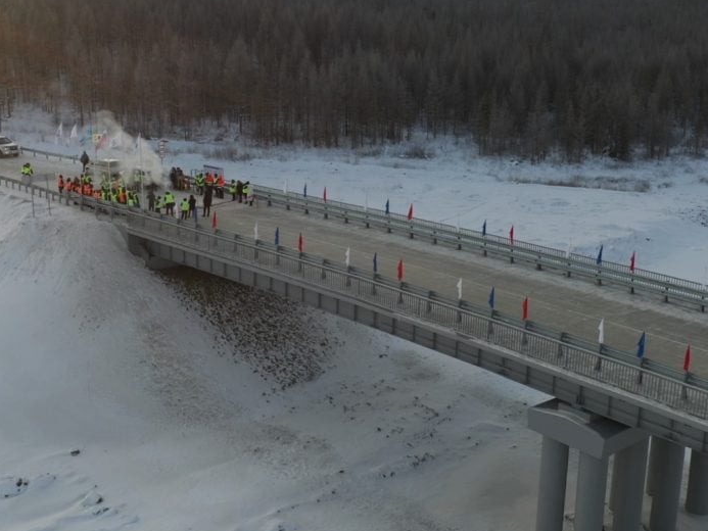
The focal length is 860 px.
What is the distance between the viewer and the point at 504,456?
2948 centimetres

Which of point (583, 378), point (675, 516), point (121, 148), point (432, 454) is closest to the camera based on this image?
point (583, 378)

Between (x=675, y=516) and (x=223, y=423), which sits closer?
(x=675, y=516)

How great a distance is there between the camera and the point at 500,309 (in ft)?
85.2

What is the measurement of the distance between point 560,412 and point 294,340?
53.2 ft

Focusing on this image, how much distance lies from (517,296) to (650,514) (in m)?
7.46

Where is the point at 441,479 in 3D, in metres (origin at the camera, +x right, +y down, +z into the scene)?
(2.86, 6.99, 28.18)

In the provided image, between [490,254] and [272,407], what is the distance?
397 inches

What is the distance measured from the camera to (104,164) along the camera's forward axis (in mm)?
43288

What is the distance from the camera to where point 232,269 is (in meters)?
31.3

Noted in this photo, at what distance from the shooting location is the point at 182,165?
72.1 m

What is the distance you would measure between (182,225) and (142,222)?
322 centimetres

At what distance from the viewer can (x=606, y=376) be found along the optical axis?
21.1 metres

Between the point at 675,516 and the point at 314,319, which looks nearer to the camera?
the point at 675,516

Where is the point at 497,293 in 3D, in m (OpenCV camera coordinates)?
(4.56, 0.90, 27.75)

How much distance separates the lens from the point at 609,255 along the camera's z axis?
4825 centimetres

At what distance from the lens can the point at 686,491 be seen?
27532mm

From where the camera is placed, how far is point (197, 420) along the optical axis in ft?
103

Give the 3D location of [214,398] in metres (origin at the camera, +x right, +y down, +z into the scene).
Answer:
(-5.29, 5.03, 32.36)

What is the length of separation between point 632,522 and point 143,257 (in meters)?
22.0

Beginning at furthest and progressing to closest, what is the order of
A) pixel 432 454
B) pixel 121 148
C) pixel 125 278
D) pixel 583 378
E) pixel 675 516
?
pixel 121 148
pixel 125 278
pixel 432 454
pixel 675 516
pixel 583 378

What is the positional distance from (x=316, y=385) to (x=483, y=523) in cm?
1128

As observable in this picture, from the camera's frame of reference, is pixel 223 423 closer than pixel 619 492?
No
